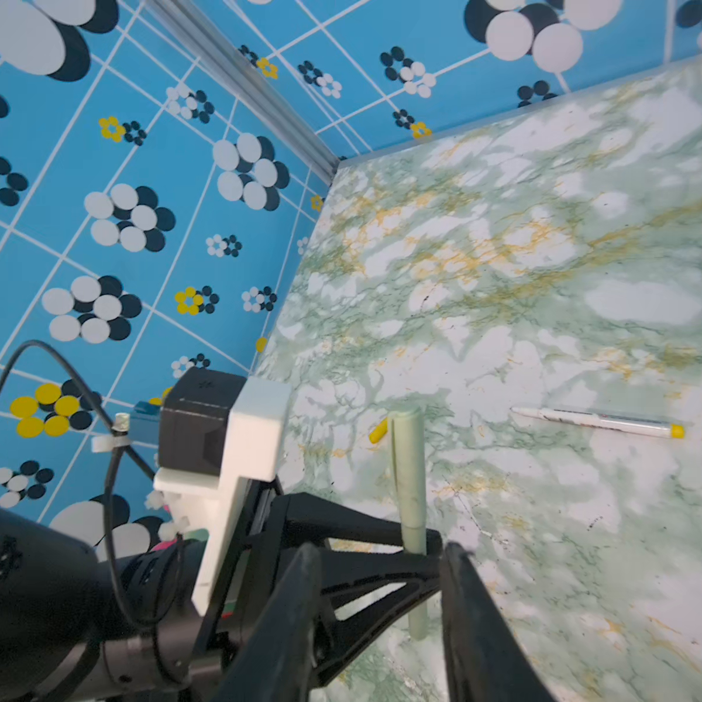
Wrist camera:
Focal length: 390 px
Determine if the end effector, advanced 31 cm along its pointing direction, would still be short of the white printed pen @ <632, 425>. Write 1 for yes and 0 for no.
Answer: 0
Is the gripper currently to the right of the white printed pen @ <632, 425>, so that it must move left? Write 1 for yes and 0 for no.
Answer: 0
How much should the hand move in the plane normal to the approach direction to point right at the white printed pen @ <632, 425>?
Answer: right: 20.0 cm / down: 9.9 cm
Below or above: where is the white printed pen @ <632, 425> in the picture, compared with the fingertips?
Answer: above
